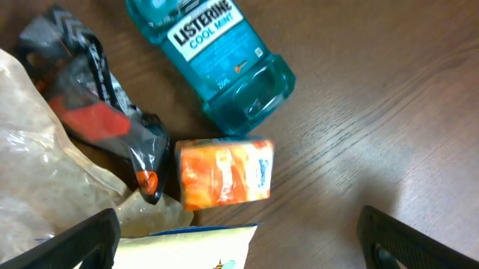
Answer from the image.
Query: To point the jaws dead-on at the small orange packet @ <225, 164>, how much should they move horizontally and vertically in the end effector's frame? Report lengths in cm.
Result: 1.1 centimeters left, 3.3 centimeters down
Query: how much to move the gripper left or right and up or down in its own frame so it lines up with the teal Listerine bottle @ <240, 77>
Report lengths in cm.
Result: 0.1 centimeters right, 3.0 centimeters up
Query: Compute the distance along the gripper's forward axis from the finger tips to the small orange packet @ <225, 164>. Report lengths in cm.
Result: 9.1 centimeters
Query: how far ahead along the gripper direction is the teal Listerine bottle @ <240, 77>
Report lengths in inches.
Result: 4.5 inches
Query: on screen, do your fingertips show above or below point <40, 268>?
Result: above
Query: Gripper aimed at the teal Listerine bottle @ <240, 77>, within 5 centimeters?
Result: yes
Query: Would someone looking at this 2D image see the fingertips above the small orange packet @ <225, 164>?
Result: no
